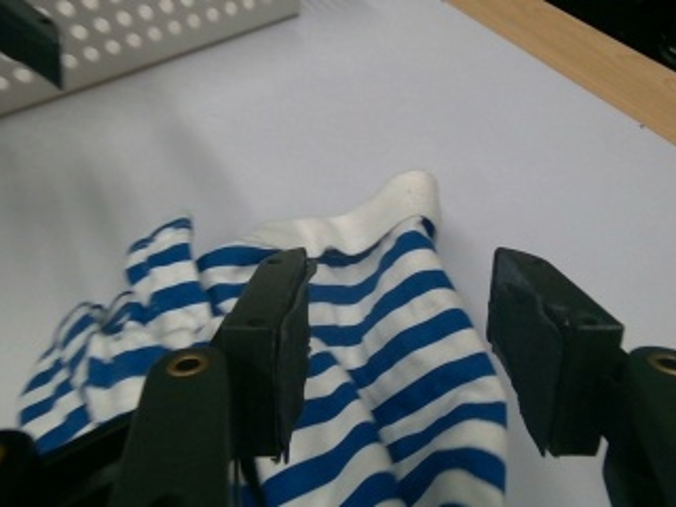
Compute the depth of the surface at 429,83 in camera coordinates.
=> 12.6 inches.
So how far away from us is the surface at 332,153 in this picture?
=> 11.2 inches.
Depth of the surface at 497,195 from the viewer?
=> 10.1 inches.
Please verify whether the lens is less than 20 inches from the surface at 311,205. Answer yes or no.
=> Yes.
What is the distance between the camera and the surface at 620,484?
=> 2.4 inches.
How long would a straight line from the surface at 311,205 to the surface at 332,153 be?
=> 1.8 inches.
In this photo, does the surface at 91,134 lie less than 30 inches from the point the shot was taken from? Answer yes or no.
=> Yes.
Report the point-to-point distance between the surface at 497,195 and the surface at 91,134.
=> 10.3 inches.
